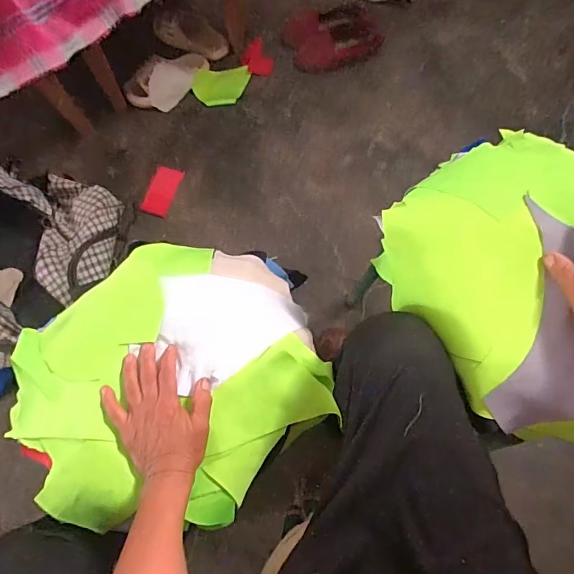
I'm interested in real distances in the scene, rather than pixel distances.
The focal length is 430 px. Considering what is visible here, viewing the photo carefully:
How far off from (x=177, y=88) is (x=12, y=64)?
1.278 ft

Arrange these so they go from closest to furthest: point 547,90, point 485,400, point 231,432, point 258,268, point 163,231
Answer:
point 485,400, point 231,432, point 258,268, point 163,231, point 547,90

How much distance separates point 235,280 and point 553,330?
37.8 centimetres

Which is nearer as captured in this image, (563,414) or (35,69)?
(563,414)

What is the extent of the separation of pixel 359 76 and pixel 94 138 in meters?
0.679

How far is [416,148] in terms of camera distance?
3.387 ft

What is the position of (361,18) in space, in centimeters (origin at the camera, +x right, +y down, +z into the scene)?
(19.5, -70.6, 113.0)

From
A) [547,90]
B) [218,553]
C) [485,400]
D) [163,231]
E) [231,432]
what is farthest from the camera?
[547,90]

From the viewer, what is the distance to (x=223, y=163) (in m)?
1.046

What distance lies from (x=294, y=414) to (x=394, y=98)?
88.5cm

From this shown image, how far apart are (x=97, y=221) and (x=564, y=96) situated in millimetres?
1159

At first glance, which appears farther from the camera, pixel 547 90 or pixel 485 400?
pixel 547 90

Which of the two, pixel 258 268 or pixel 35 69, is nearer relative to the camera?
pixel 258 268

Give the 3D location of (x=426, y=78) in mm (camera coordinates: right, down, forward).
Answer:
(359, -535, 1104)

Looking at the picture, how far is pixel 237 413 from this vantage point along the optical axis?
0.511 meters

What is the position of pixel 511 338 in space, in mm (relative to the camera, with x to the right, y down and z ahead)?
(219, 50, 419)

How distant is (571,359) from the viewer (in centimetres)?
41.4

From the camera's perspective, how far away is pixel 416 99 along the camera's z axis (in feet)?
3.572

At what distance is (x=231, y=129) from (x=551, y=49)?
0.833 metres

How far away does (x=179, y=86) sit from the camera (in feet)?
3.564

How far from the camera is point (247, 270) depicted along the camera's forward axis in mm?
617

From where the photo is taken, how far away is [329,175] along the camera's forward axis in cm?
101.1

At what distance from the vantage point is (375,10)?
1.139m
